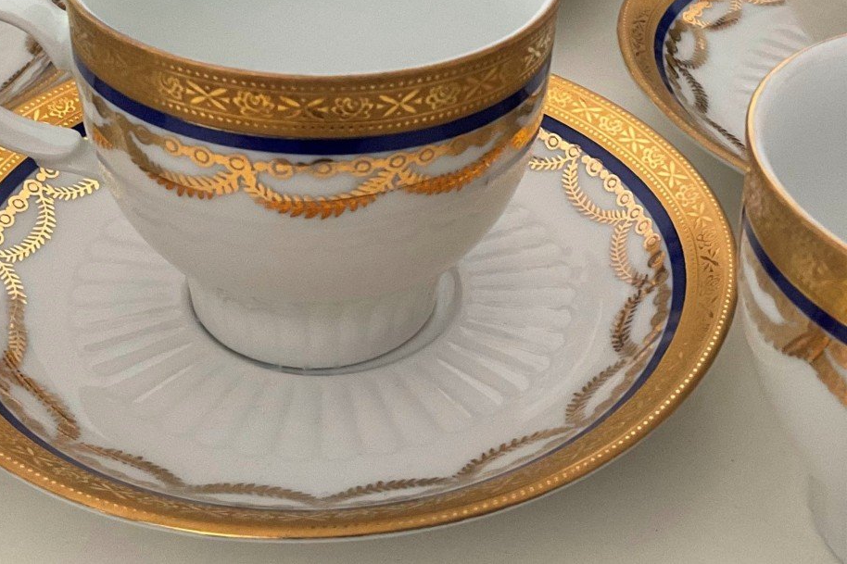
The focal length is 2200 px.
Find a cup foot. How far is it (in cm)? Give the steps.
Position in the image: (314, 327)
Edge pixels: (203, 325), (425, 323)
Size in the image = √((425 − 203)² + (325 − 323)²) = 222 px
Actual size ≈ 4.0 cm
Depth = focal length × actual size / size in the image = 2200 × 4.0 / 222 = 39.6 cm
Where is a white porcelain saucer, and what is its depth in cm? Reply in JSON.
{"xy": [347, 438], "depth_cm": 37.6}
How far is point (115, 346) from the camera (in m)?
0.399
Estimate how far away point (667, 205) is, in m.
0.421
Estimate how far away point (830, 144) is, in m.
0.374
